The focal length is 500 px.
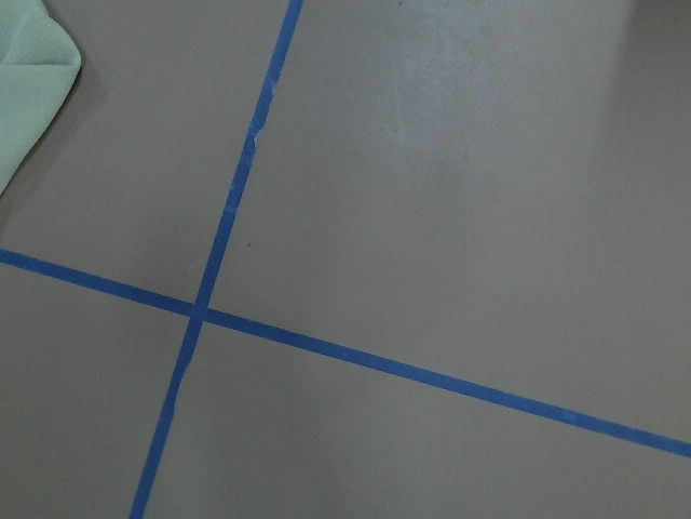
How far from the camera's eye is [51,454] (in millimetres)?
352

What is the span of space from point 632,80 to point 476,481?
0.321 meters

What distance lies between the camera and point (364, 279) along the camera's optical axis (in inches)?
14.36

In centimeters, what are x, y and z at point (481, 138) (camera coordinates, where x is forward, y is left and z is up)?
(37.3, -10.0, 8.9)

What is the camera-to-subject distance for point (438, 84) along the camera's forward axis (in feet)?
1.230

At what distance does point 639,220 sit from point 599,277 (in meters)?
0.053

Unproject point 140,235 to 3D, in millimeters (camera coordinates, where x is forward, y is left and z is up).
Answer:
(363, 150, 17)

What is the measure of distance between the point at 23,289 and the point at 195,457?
17.4 cm

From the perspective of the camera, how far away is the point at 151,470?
353mm

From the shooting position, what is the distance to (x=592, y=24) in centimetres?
38.0

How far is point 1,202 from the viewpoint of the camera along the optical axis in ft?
1.187

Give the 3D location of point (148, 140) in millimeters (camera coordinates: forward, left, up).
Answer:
(368, 146, 87)

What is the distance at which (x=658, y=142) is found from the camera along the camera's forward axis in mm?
376

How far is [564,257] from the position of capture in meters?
0.369

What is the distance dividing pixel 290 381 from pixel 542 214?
0.222 metres

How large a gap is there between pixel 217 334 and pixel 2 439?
0.551 feet

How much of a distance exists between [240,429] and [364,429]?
8.9 centimetres

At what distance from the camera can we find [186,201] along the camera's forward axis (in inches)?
14.39
